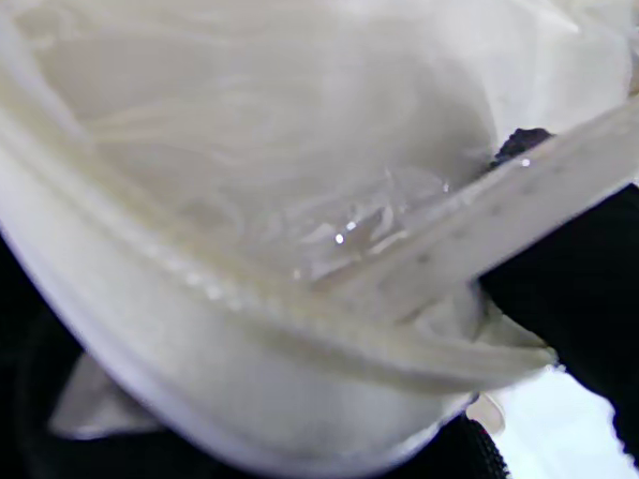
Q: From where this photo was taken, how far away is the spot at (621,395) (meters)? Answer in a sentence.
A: The z-distance from the camera to the spot at (621,395) is 0.069 m.
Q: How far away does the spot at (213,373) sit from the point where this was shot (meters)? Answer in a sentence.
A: Looking through the camera, the spot at (213,373) is about 0.068 m away.
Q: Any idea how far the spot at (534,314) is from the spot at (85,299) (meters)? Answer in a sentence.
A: From the spot at (534,314) to the spot at (85,299) it is 0.055 m.
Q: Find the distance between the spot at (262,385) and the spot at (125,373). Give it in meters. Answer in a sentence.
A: The direct distance between the spot at (262,385) and the spot at (125,373) works out to 0.016 m.
